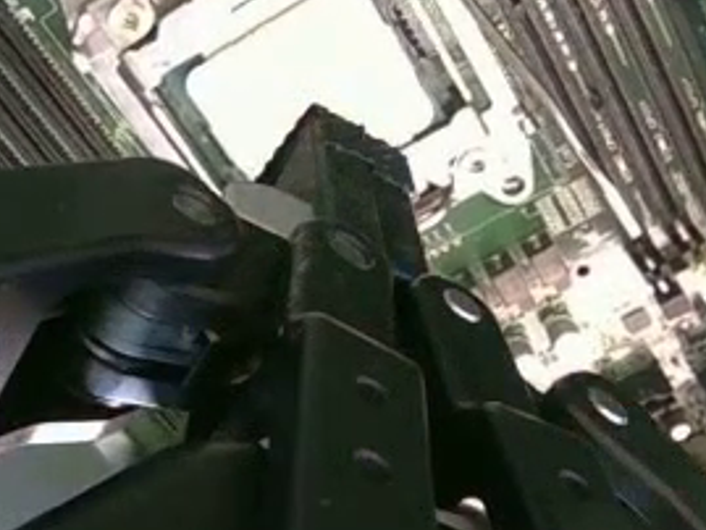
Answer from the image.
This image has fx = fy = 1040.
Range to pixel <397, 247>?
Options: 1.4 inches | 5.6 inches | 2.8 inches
5.6 inches
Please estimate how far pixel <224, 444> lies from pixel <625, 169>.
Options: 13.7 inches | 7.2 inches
7.2 inches
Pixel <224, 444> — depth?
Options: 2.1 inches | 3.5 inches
3.5 inches
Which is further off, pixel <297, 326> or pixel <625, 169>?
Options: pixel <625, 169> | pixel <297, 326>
pixel <625, 169>
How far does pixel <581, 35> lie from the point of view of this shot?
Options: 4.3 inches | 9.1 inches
9.1 inches
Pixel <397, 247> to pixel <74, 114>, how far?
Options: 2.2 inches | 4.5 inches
4.5 inches
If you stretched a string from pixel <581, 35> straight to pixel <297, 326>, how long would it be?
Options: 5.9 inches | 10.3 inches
5.9 inches
